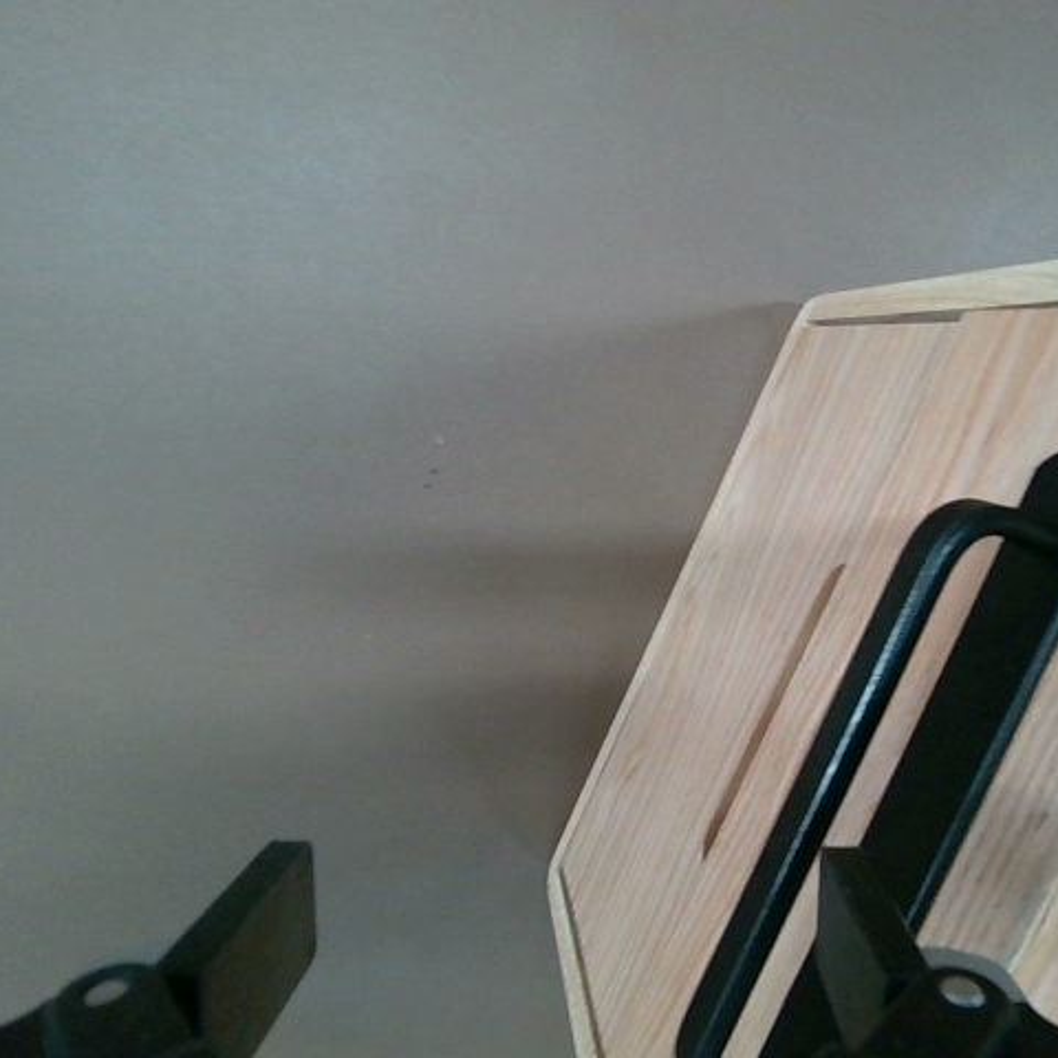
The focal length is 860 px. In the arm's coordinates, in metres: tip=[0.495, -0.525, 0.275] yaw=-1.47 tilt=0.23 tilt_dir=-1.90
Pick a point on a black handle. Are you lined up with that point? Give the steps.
Black handle: pixel (1054, 530)
Where the gripper would land: (477, 509)
Offset right in the picture ≈ 0.117 m
Offset up in the picture ≈ 0.043 m (measured in the arm's xy plane; from this camera angle, the point appears below the landing spot)
Picture right, in the arm's axes = (cos(yaw), sin(yaw)) = (cos(-1.47), sin(-1.47)) = (0.101, -0.995)
Picture up, in the arm's axes = (-sin(yaw), cos(yaw)) = (0.995, 0.101)
Move = offset right × picture right + offset up × picture up = 0.117 × (0.101, -0.995) + 0.043 × (0.995, 0.101) = (0.055, -0.112) m
Goal = tip + move = (0.495, -0.525) + (0.055, -0.112) = (0.550, -0.637) m
Distance to move = √(0.055² + (-0.112)²) = 0.125 m
Lined up (within 0.02 m)? 0.125 ≥ 0.02, so no
